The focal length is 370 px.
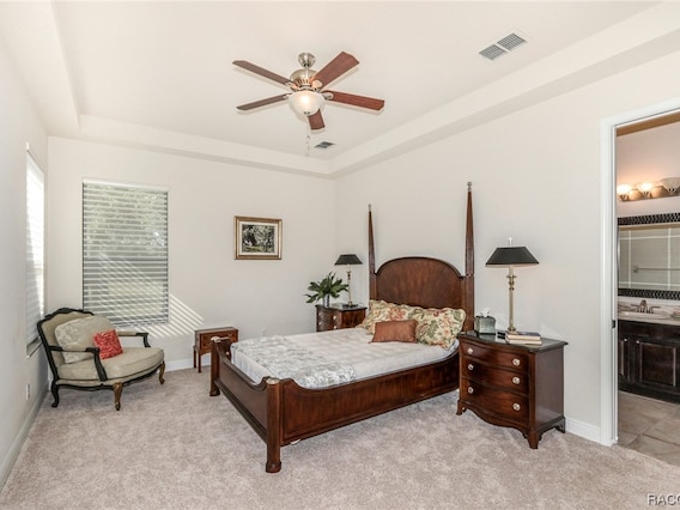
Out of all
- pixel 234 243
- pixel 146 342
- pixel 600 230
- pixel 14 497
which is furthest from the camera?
pixel 234 243

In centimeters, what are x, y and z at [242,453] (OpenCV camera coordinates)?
(-78, 158, 299)

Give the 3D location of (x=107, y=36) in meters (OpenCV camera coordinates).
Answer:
(-1.77, -1.67, 2.88)

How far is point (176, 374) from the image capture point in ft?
16.6

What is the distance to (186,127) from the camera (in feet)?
15.9

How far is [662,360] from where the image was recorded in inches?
156

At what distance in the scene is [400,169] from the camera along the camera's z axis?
5250 millimetres

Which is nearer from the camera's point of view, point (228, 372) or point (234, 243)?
point (228, 372)

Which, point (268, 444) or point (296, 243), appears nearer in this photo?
point (268, 444)

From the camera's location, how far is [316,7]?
2539 millimetres

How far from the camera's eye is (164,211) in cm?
534

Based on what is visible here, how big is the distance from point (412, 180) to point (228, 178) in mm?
2817

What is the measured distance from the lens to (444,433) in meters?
3.27

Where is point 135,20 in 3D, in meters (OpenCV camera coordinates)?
(-1.46, -1.68, 2.70)

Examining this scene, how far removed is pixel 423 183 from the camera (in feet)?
16.0

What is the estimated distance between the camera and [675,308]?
4205mm

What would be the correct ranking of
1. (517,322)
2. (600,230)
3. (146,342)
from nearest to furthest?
(600,230), (517,322), (146,342)

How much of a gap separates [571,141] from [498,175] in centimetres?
76

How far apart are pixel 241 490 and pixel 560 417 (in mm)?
2732

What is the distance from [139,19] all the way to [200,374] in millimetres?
4077

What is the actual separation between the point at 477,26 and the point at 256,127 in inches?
118

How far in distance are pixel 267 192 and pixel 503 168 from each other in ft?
12.1

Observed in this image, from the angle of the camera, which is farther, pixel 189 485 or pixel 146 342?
pixel 146 342
